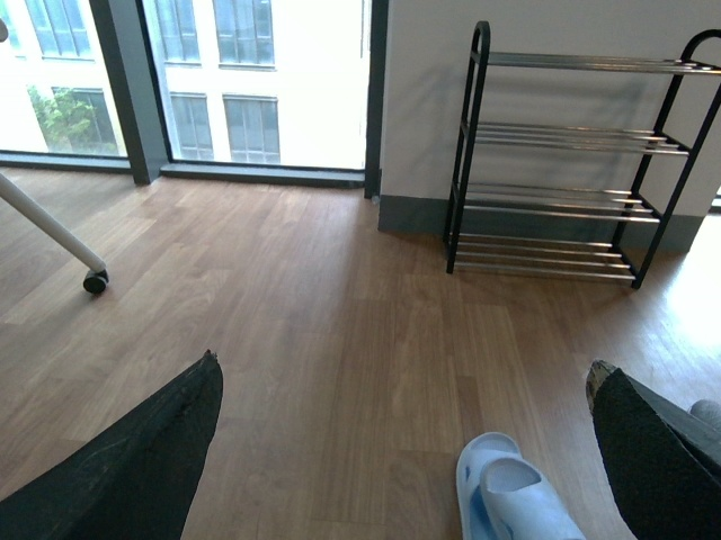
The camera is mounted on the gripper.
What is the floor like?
The floor is brown wood or wood-look planks.
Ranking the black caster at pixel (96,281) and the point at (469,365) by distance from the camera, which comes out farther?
black caster at pixel (96,281)
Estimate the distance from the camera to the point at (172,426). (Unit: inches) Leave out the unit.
3.1
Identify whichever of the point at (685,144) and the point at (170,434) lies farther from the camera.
point at (685,144)
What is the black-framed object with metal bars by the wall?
It is an empty four-tier rack, like a shoe rack.
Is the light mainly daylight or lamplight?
Daylight
